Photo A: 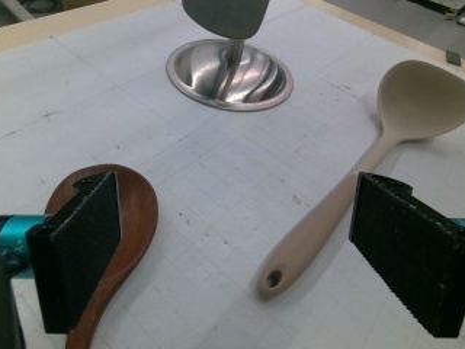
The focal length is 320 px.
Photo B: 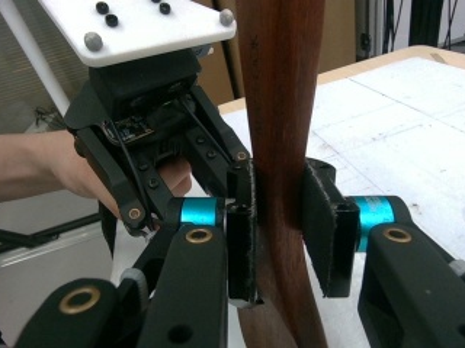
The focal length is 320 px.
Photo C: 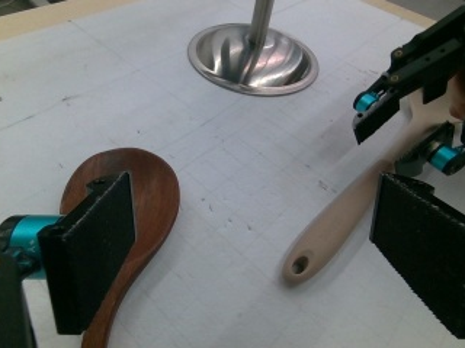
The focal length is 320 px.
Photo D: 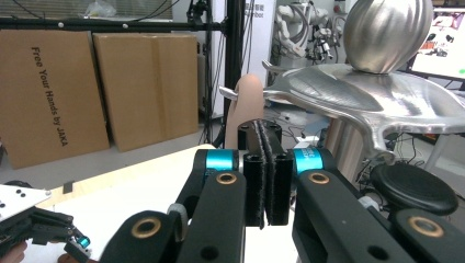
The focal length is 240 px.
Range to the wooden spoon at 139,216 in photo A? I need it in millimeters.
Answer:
214 millimeters
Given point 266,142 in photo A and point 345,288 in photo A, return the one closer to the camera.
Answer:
point 345,288 in photo A
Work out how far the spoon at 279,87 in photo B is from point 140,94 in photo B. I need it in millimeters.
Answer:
98 millimeters
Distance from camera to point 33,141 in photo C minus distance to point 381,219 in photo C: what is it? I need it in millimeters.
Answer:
145 millimeters
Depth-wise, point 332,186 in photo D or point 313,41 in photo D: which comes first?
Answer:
point 332,186 in photo D
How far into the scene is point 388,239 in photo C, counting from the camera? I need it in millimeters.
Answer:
93 millimeters
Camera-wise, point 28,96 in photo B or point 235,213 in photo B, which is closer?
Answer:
point 235,213 in photo B
